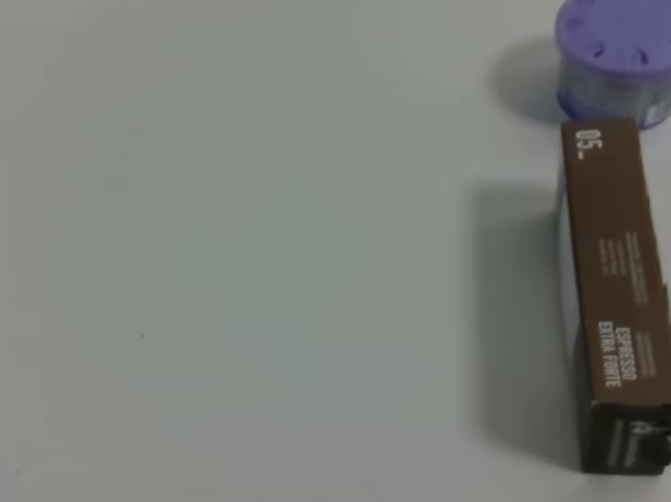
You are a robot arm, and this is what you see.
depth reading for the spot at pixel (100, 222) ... 483 millimetres
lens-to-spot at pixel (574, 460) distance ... 374 millimetres
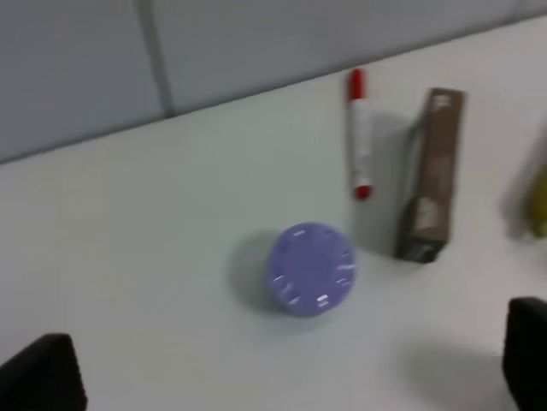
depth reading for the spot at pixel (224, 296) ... 460 millimetres
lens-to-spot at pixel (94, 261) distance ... 469 millimetres
